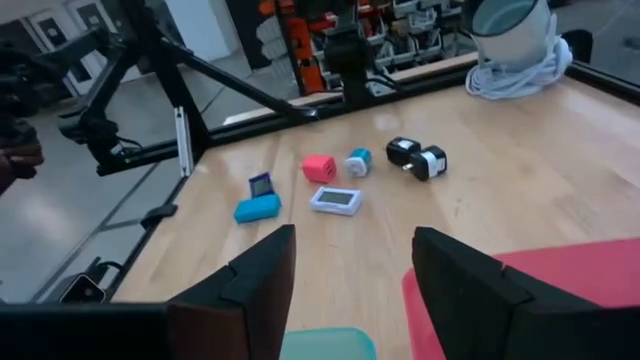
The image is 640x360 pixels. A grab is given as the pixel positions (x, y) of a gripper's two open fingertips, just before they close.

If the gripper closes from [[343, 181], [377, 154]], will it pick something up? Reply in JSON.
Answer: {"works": true}

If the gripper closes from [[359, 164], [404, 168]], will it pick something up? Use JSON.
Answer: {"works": false, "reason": "finger_hits_object"}

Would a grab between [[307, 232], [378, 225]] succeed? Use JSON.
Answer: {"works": false, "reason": "misses"}

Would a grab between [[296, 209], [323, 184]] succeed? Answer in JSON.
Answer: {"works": false, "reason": "misses"}

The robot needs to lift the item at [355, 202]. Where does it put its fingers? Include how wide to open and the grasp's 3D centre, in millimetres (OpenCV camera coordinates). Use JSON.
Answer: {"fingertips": [[322, 223], [349, 186]], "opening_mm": 78, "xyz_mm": [21, 30, 431]}

